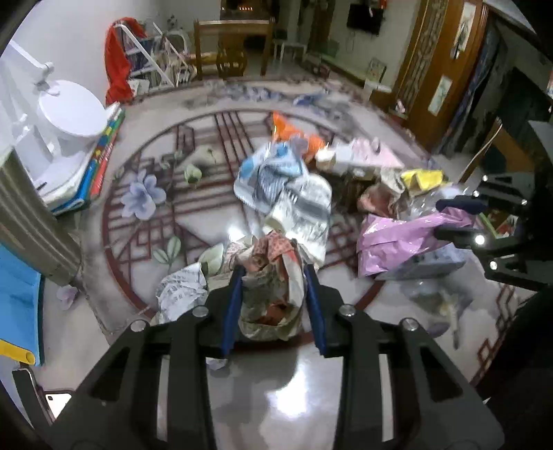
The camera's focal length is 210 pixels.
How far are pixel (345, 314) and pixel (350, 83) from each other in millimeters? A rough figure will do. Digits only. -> 3085
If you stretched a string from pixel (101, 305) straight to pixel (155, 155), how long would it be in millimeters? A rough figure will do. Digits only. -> 241
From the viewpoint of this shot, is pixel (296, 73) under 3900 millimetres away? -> Yes
